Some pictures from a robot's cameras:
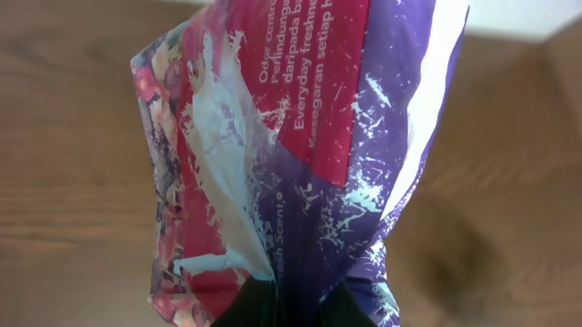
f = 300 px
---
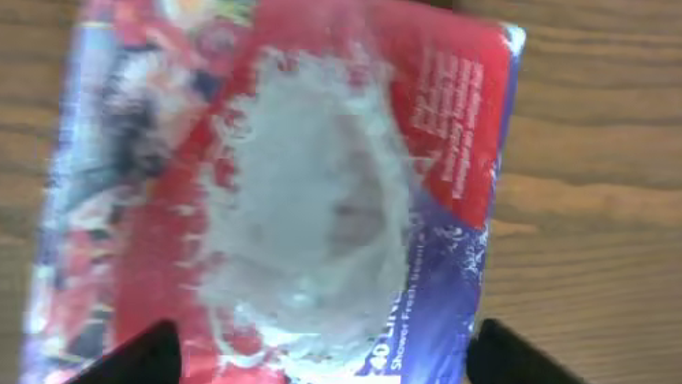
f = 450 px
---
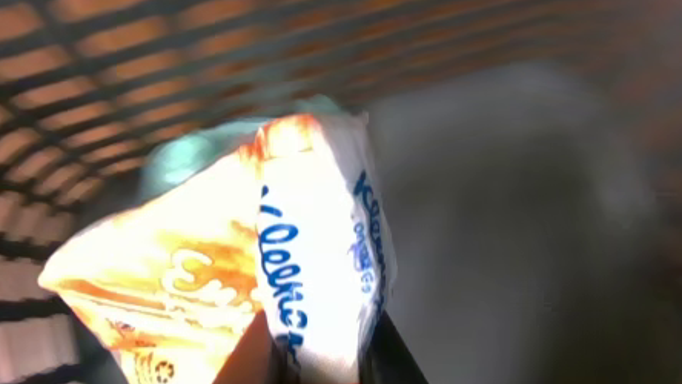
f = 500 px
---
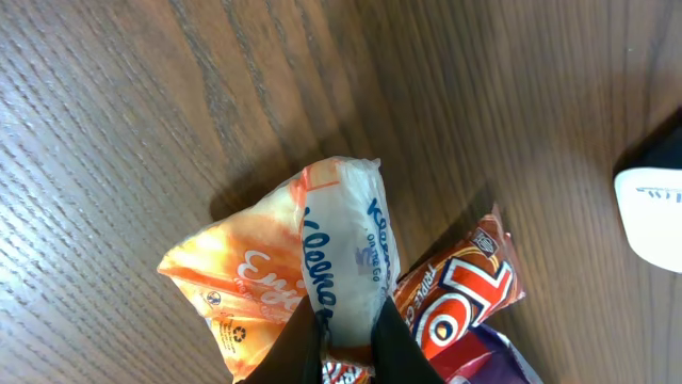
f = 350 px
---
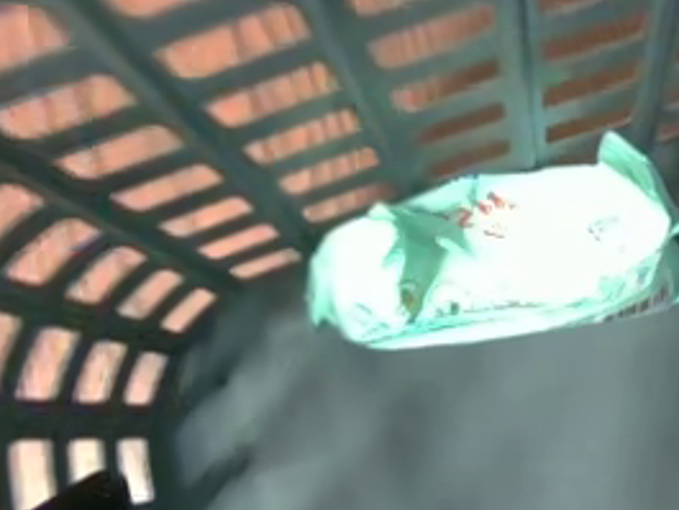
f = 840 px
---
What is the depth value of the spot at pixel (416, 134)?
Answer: approximately 214 millimeters
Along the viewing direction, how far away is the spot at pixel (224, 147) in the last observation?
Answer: approximately 198 millimeters
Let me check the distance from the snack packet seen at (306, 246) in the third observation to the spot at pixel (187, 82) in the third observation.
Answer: approximately 184 millimeters
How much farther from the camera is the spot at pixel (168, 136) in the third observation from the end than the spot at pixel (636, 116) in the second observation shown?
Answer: 75 millimeters
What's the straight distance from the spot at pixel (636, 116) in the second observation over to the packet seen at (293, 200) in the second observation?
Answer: approximately 173 millimeters
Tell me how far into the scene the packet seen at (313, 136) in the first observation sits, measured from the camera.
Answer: approximately 70 millimeters
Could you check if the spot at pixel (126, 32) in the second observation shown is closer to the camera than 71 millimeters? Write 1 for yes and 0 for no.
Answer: 0
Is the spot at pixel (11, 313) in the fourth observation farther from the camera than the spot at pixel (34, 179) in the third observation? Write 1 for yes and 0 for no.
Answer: 0
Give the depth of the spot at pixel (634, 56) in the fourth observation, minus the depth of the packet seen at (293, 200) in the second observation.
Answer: 74 millimeters
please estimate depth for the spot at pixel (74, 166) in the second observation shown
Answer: approximately 100 millimeters
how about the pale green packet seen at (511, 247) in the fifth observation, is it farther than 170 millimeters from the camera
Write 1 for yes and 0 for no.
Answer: 1
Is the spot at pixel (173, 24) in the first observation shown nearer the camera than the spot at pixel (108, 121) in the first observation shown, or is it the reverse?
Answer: the spot at pixel (108, 121) in the first observation shown
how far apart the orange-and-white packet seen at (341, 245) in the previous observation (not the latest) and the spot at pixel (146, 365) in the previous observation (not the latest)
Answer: approximately 120 millimeters
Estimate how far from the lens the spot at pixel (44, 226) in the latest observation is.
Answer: approximately 205 millimeters
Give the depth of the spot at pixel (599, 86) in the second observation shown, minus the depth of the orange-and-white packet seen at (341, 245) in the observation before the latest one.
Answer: 121 millimeters
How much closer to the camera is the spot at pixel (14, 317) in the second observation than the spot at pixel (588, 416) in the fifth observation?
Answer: 111 millimeters
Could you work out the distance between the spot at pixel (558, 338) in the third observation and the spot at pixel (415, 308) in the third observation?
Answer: approximately 93 millimeters
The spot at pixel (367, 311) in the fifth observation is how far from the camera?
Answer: approximately 237 millimeters
